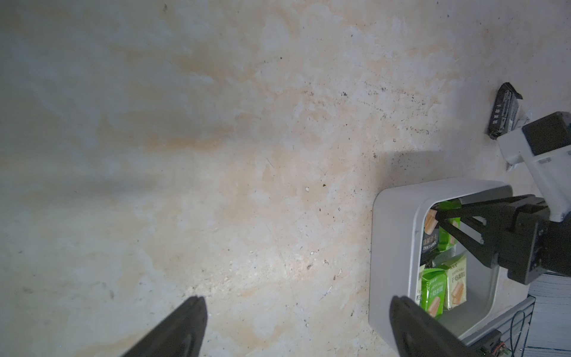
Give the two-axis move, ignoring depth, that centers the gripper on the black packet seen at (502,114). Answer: 0.323 meters to the right, then 0.039 meters up
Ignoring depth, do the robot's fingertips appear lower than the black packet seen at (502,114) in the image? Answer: yes
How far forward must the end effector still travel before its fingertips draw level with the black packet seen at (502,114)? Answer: roughly 0.249 meters
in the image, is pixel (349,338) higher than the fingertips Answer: no
